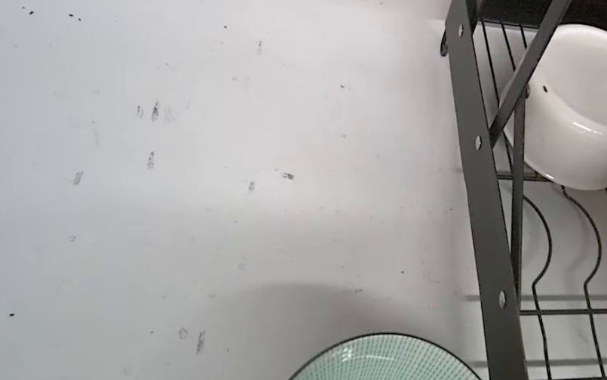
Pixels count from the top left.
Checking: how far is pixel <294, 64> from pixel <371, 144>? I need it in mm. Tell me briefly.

Just about 89mm.

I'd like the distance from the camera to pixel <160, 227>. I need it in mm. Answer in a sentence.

Its depth is about 336mm.

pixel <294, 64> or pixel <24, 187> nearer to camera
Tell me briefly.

Pixel <24, 187>, by the look of it.

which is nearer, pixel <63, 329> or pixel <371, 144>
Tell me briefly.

Closer: pixel <63, 329>

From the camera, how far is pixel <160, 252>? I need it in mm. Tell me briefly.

327mm from the camera.

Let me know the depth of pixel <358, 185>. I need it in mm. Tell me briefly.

Close to 350mm.

